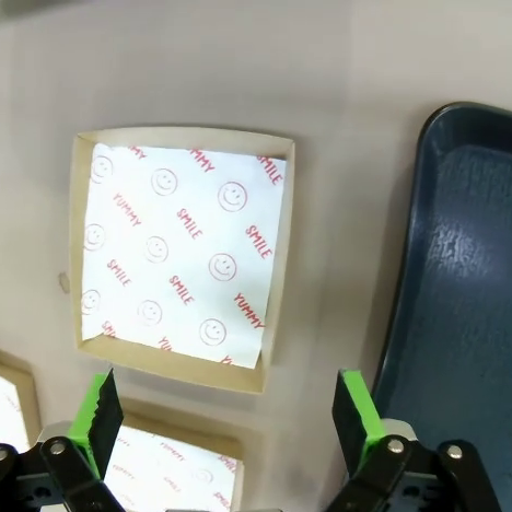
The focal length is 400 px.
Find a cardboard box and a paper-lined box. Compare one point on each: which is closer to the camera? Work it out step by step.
Cardboard box: pixel (150, 360), depth ≈ 25.5 cm
Paper-lined box: pixel (267, 150), depth ≈ 22.2 cm
Compare the depths: 22.2 < 25.5
Closer to the camera: paper-lined box
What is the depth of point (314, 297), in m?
0.23
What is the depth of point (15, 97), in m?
0.26
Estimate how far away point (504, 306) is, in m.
0.20
